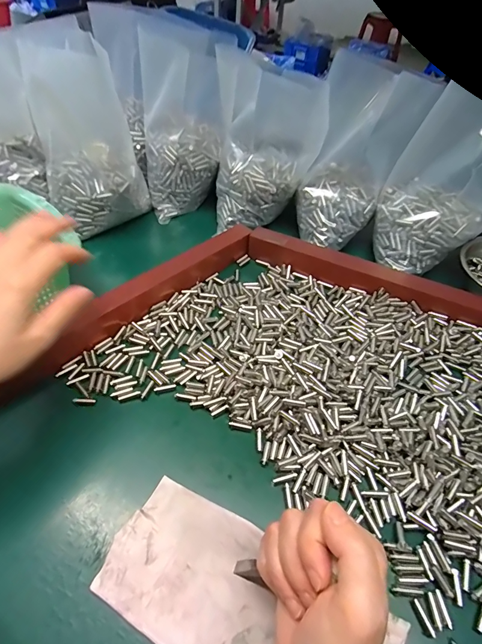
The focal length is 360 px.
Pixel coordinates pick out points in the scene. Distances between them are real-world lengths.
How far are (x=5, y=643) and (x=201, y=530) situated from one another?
133 mm

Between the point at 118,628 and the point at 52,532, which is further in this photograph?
the point at 52,532

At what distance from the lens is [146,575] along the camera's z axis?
9.82 inches

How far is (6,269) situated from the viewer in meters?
0.243

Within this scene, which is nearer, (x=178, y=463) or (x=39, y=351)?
(x=39, y=351)

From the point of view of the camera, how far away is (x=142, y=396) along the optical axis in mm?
344

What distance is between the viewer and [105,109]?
48.5cm

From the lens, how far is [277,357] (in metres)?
0.362

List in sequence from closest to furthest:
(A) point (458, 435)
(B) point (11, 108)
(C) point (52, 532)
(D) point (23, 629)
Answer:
(D) point (23, 629), (C) point (52, 532), (A) point (458, 435), (B) point (11, 108)

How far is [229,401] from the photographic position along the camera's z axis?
332 millimetres

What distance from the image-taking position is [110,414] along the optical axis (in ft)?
1.094

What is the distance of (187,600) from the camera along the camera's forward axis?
0.242 metres

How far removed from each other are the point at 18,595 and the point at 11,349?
165mm

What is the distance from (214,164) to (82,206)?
0.192m

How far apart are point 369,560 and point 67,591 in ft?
0.673

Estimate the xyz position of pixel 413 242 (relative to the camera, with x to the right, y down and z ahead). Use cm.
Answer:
(21.2, -9.7, 44.0)

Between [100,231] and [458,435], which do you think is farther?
[100,231]

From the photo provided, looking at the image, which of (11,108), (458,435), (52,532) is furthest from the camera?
(11,108)

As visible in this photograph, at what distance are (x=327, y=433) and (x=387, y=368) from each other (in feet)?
0.351

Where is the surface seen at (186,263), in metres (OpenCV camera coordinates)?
(-0.066, -0.070, 0.433)

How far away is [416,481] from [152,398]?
0.241m

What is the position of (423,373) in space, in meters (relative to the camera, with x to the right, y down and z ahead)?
(0.191, 0.054, 0.376)

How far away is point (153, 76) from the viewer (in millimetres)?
472
